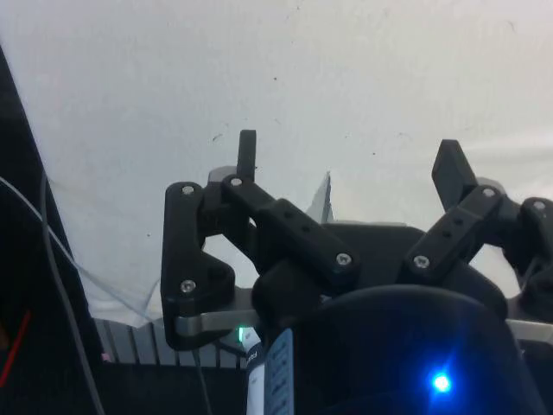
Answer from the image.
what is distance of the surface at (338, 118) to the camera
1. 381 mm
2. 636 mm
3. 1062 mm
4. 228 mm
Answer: 2
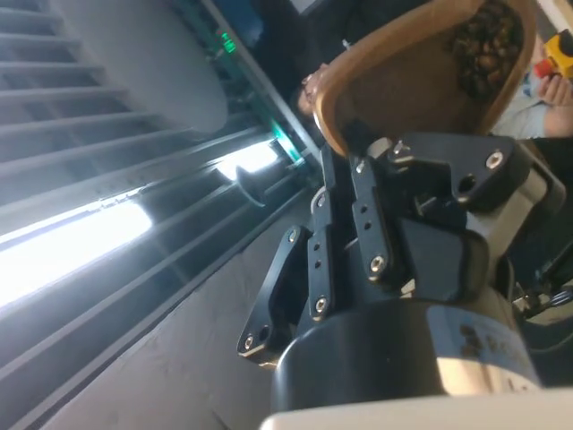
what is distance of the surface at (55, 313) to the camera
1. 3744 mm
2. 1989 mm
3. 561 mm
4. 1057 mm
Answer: 2
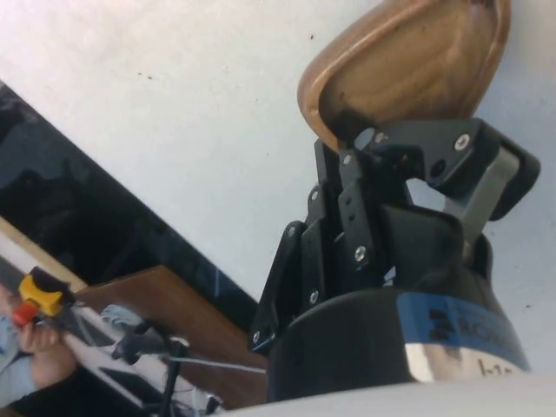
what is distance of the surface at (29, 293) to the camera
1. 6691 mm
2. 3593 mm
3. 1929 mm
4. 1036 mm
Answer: 4
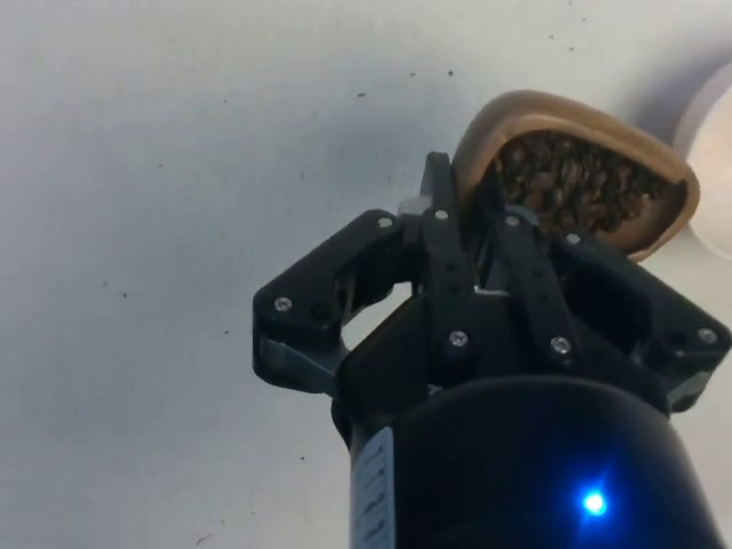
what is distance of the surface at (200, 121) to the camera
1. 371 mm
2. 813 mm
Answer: 1
